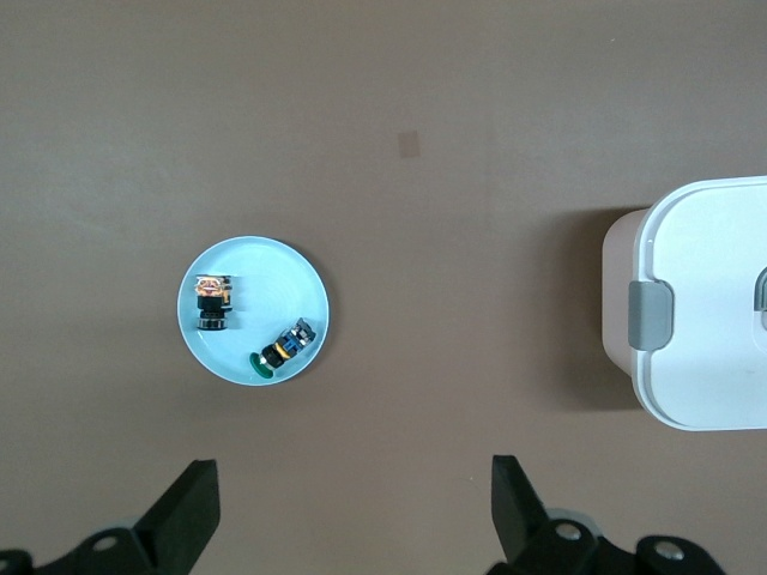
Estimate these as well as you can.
Find the offset of the blue plate near (x=278, y=286) from the fingertip point, expressed in the gripper frame. -> Left 12.5 cm, up 3.3 cm and forward 41.5 cm
Please report the left/right offset of the orange switch near (x=213, y=301) from the gripper. -> Left 19.8 cm
if the hand moves 90 cm straight ahead, does it still fall short of the orange switch near (x=213, y=301) -> No
